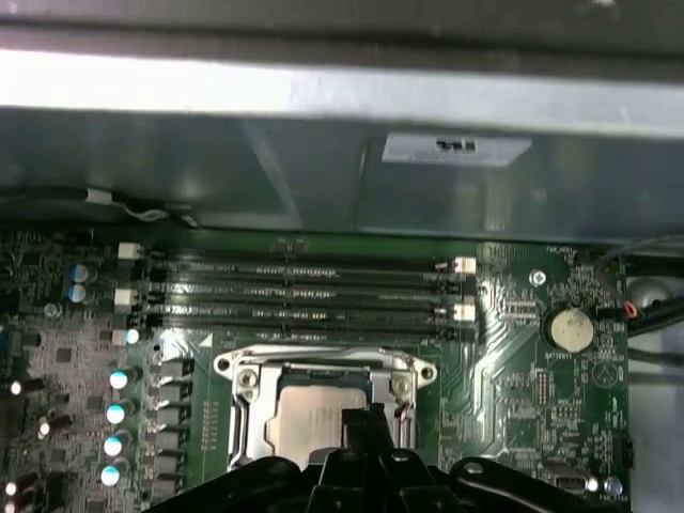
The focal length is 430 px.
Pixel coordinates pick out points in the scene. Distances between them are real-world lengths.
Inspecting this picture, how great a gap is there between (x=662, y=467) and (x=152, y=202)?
0.884 feet

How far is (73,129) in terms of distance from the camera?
0.097m

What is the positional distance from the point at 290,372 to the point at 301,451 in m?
0.034

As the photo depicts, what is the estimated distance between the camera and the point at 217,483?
0.327 ft

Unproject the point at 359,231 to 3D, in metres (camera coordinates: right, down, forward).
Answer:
(0.009, -0.014, 0.197)

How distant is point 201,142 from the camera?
0.329 ft

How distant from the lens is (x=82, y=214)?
18.4cm

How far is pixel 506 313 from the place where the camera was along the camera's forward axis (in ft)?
0.656

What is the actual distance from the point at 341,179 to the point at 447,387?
122mm

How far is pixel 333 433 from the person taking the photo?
184 millimetres

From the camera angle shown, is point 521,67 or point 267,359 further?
point 267,359

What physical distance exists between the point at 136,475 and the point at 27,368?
71 mm

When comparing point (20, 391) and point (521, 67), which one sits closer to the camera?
point (521, 67)

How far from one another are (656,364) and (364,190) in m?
0.191

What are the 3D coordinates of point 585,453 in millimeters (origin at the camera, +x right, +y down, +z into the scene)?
(114, 89, 194)

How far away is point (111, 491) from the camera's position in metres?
0.189

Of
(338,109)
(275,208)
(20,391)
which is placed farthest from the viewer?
(20,391)

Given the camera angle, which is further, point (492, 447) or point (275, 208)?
point (492, 447)

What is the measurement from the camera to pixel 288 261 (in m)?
0.199

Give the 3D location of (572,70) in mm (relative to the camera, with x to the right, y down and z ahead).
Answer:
(30, -24, 54)

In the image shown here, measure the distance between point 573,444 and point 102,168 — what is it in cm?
22.3

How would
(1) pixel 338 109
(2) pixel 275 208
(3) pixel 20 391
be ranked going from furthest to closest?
(3) pixel 20 391 > (2) pixel 275 208 > (1) pixel 338 109

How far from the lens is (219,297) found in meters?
0.197
